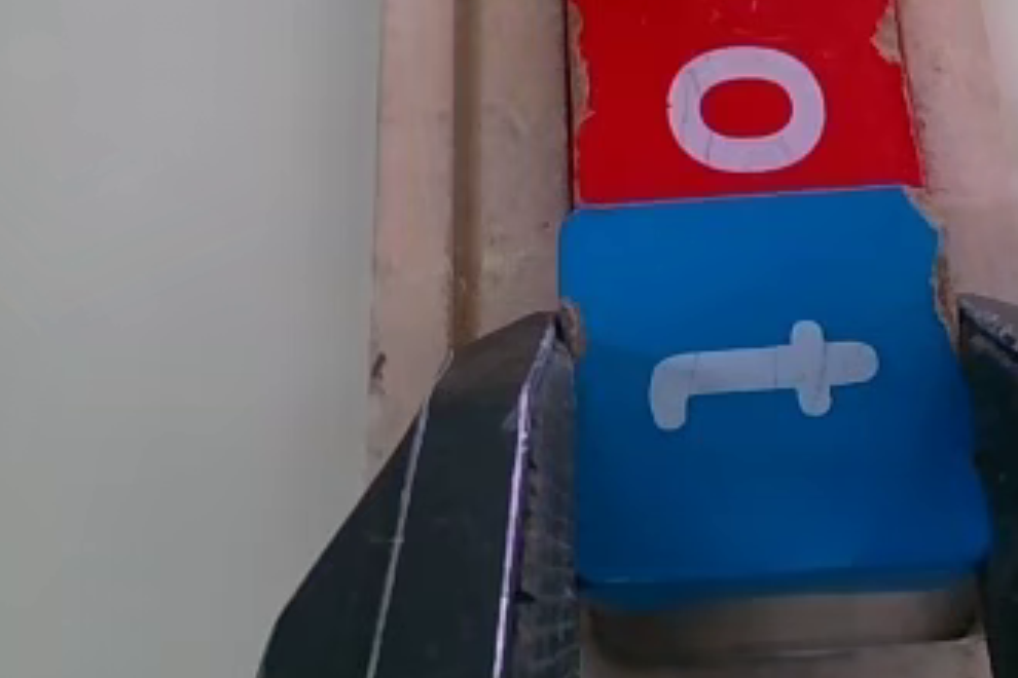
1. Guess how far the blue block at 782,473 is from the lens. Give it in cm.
Approx. 8.8 cm.
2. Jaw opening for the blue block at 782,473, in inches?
Approx. 1.1 in.
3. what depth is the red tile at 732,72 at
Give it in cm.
Approx. 10.9 cm.
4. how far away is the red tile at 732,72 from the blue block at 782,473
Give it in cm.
Approx. 3.9 cm.
